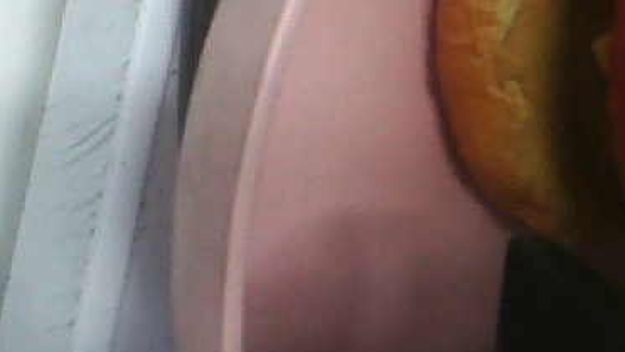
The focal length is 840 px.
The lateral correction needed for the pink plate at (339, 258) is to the right.
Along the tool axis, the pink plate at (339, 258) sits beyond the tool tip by 4.4 cm.
